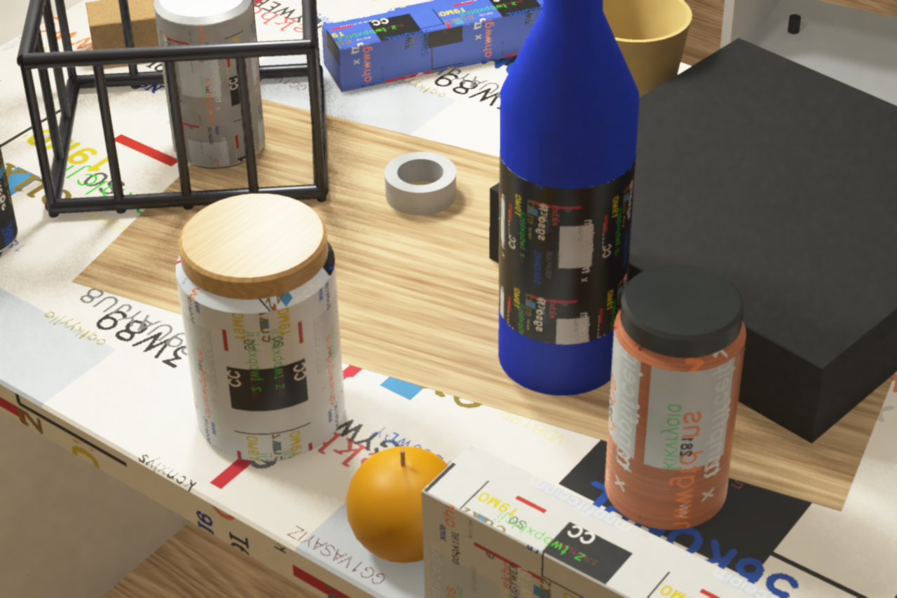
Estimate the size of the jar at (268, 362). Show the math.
Actual size ≈ 15.1 cm
Edge pixels: (245, 195), (282, 459)
Size in pixels = sqrt((282 - 245)^2 + (459 - 195)^2) = 267 px
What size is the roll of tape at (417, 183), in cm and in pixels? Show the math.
Actual size ≈ 4.8 cm
Edge pixels: (385, 183), (455, 183)
Size in pixels = 455 - 385 = 70 px
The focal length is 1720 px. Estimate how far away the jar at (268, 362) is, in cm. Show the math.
Depth = focal length * actual size / size in pixels = 1720 * 15.1 / 267 = 97.3 cm
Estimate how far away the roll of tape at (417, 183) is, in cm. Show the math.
Depth = focal length * actual size / size in pixels = 1720 * 4.8 / 70 = 117.9 cm
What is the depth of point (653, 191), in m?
1.089
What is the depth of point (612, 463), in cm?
93.1
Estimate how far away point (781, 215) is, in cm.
106.7
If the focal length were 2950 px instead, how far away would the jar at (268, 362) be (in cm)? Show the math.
Depth = focal length * actual size / size in pixels = 2950 * 15.1 / 267 = 166.8 cm
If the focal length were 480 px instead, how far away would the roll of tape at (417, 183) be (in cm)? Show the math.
Depth = focal length * actual size / size in pixels = 480 * 4.8 / 70 = 32.9 cm
